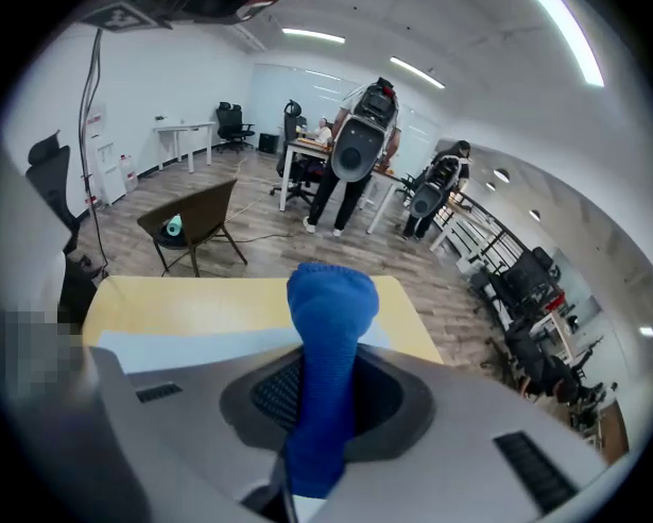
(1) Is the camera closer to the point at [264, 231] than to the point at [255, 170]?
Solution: yes
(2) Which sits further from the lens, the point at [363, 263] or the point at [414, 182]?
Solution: the point at [414, 182]
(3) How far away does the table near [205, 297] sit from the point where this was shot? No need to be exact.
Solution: approximately 0.2 m
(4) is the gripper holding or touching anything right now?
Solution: yeah, it looks like it's got a blue, knitted-looking fabric thing, kind of like a sock.
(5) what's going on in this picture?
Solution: a wide fisheye view of a bright office-like room with a wood-look floor, tables and chairs, a few people including two wearing big backpack-like gear, and something blue in front of the camera over a light yellow tabletop.
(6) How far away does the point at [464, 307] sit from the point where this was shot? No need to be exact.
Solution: approximately 1.5 m
